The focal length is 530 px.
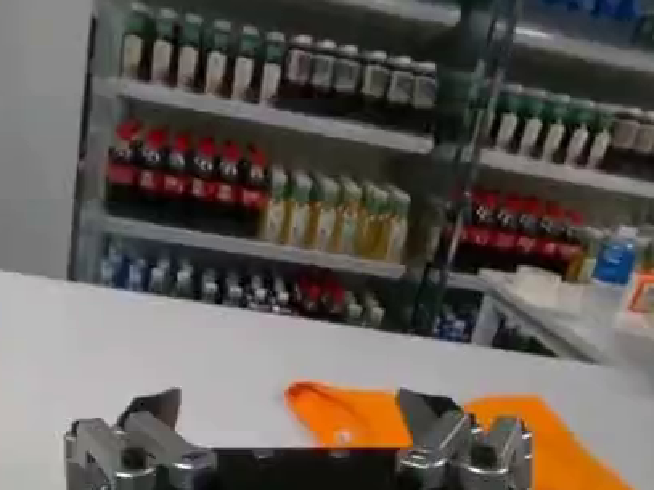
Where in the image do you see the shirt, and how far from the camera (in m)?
(547, 457), 0.528 m

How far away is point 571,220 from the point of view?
1.741 metres

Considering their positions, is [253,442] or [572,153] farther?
[572,153]

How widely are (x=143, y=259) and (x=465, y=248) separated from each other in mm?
970

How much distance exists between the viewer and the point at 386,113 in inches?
62.43

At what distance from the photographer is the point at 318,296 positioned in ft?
5.147

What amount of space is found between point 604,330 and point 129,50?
4.234 feet

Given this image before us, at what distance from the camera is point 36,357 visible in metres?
0.513

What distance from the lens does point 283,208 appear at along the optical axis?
4.918ft

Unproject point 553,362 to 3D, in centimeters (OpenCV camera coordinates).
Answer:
(34.9, 18.4, 86.5)

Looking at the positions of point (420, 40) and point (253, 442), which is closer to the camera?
point (253, 442)

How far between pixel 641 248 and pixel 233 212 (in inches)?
50.59

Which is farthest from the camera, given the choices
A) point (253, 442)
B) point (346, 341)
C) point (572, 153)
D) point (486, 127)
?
point (572, 153)

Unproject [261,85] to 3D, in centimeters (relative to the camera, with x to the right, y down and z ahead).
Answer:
(-18.2, -42.8, 144.2)

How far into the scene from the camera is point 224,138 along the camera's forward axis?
1.697 m

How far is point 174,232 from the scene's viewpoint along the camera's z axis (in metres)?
1.404

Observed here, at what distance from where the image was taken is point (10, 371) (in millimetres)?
476

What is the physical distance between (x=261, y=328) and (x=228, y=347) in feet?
0.288
